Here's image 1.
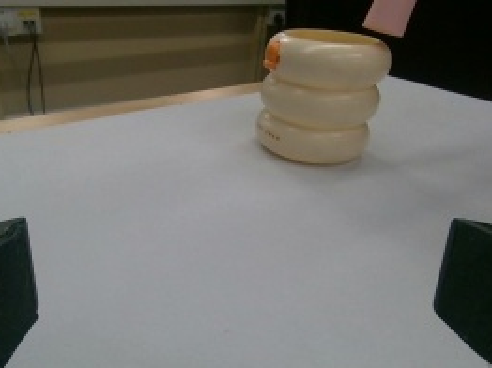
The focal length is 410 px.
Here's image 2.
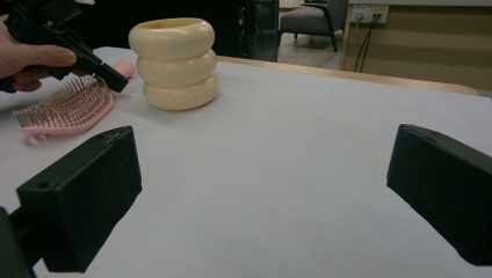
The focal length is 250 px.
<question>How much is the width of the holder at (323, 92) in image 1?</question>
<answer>For the holder at (323, 92) in image 1, the width is 98 mm.</answer>
